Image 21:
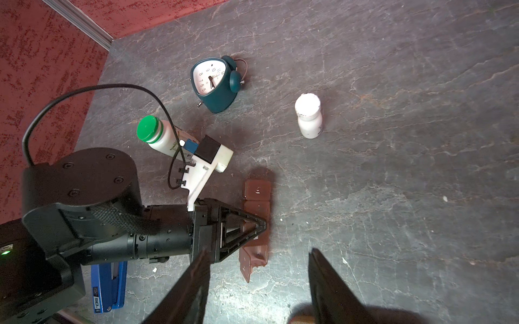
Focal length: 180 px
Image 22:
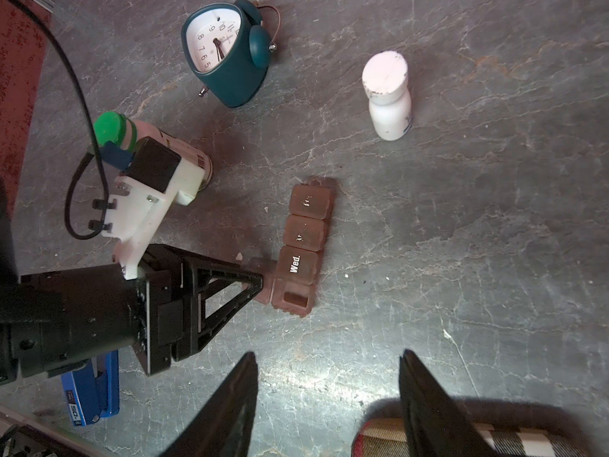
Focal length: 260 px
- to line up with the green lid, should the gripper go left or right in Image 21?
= left
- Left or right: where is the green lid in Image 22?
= left
